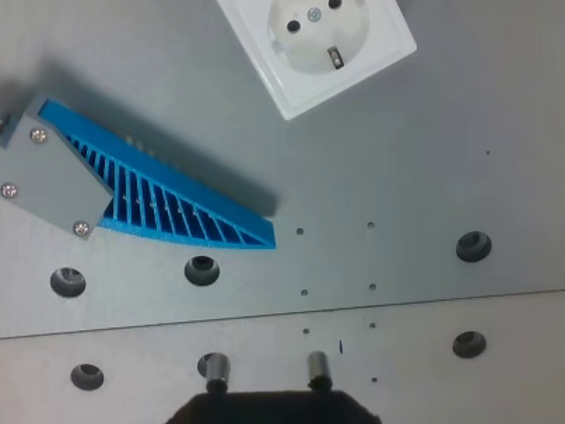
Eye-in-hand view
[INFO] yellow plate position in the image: Not in this picture
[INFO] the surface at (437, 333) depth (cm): 46.2
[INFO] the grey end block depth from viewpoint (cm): 36.7
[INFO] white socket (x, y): (312, 6)
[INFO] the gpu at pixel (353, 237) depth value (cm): Gpu not found
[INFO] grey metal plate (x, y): (501, 142)
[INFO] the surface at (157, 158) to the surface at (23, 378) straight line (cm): 15.2
